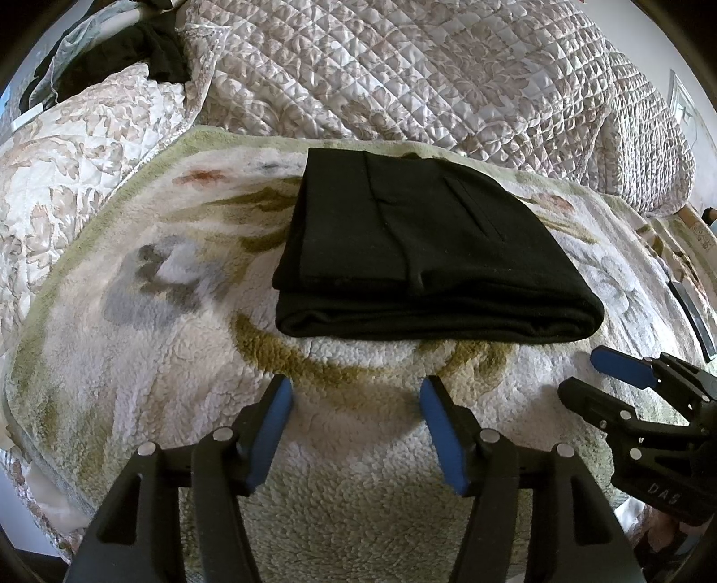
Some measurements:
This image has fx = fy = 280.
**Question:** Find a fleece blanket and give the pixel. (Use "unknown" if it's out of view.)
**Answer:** (157, 337)

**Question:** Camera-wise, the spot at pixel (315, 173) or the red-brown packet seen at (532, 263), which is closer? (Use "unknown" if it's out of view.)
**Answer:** unknown

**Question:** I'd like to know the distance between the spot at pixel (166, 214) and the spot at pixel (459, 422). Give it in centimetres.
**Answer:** 26 cm

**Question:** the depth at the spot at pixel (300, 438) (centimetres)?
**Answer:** 10 cm

